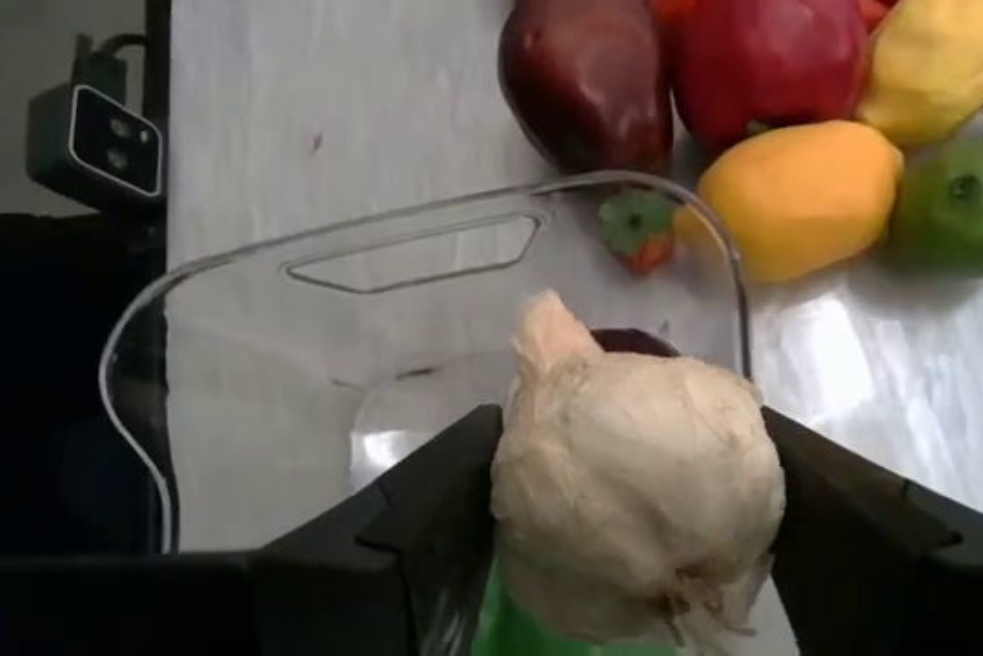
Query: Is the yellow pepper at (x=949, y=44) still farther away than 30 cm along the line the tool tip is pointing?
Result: no
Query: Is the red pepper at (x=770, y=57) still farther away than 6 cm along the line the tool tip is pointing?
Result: yes
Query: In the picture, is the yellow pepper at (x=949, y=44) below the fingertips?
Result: no
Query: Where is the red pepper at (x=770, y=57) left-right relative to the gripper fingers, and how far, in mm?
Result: 55 to the right
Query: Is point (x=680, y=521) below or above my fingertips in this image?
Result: below
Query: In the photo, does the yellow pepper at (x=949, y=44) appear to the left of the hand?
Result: no
